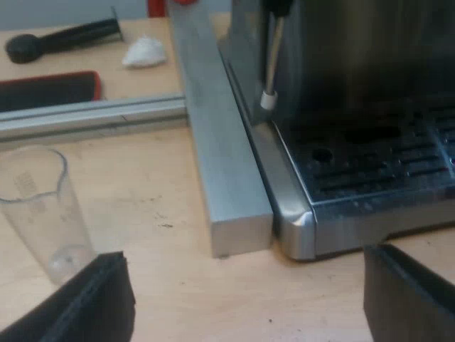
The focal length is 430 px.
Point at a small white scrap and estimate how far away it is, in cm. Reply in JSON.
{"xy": [146, 53], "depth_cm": 56.7}
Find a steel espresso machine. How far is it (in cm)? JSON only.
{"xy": [343, 83], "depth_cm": 41.3}
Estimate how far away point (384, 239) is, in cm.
38.8
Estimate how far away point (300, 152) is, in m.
0.386
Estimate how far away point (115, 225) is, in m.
0.399
